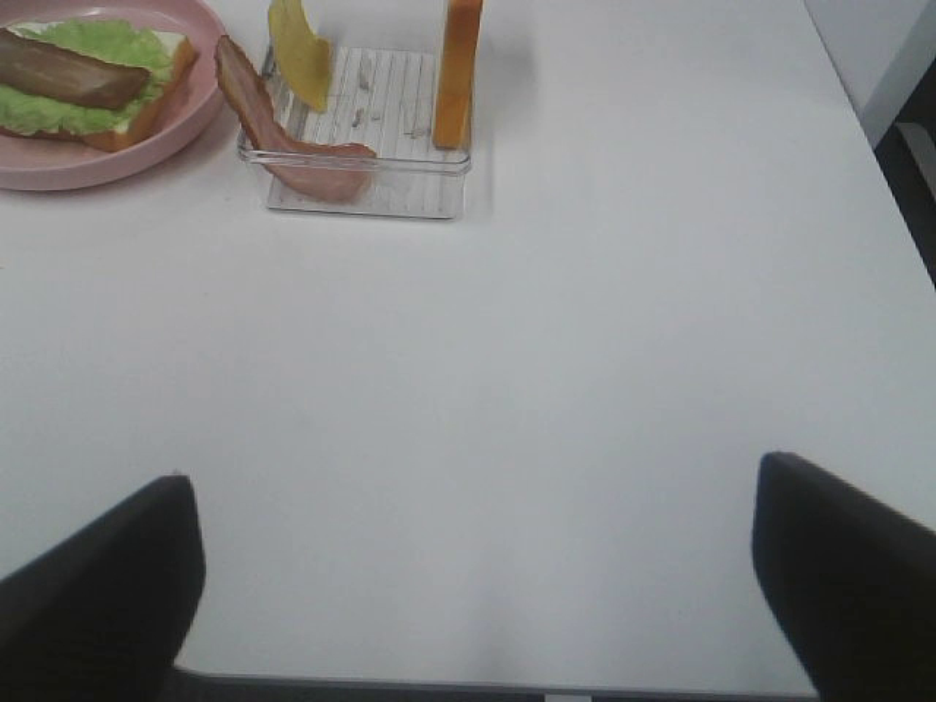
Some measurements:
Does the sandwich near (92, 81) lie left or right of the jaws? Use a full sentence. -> Relative to the end effector, the sandwich near (92, 81) falls on the left.
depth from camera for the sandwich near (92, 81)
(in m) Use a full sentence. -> Measured from the camera, the sandwich near (92, 81) is 0.459 meters away.
